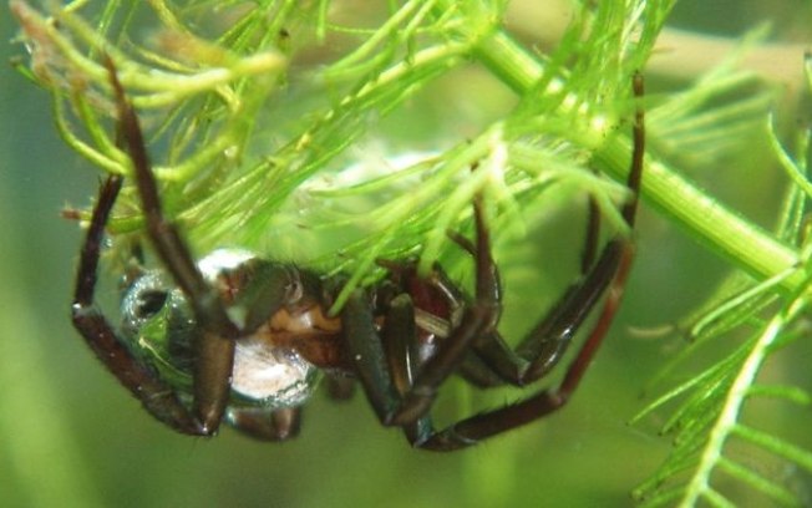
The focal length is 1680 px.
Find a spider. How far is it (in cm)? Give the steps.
Location: (292, 333)
Endpoints: (72, 318), (605, 333)
Apparent size = √((605 - 72)² + (333 - 318)²) = 533 px
True size ≈ 2.4 cm
Distance = focal length × true size / apparent size = 1680 × 2.4 / 533 = 7.6 cm
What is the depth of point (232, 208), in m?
0.069
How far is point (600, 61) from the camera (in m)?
0.067
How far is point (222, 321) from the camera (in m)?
0.071
